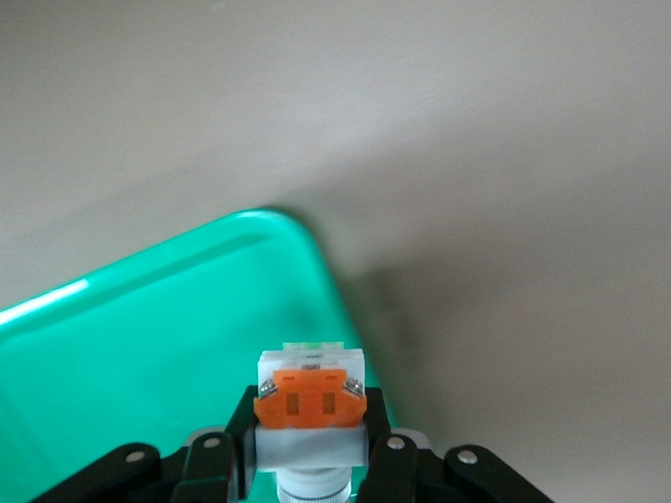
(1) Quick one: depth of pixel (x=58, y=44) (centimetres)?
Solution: 25.1cm
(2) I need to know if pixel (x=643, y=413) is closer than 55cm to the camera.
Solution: yes
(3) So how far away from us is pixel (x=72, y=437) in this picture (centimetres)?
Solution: 33.2cm
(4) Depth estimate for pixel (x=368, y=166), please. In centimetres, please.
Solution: 25.3cm
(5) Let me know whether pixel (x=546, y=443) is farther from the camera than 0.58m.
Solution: no
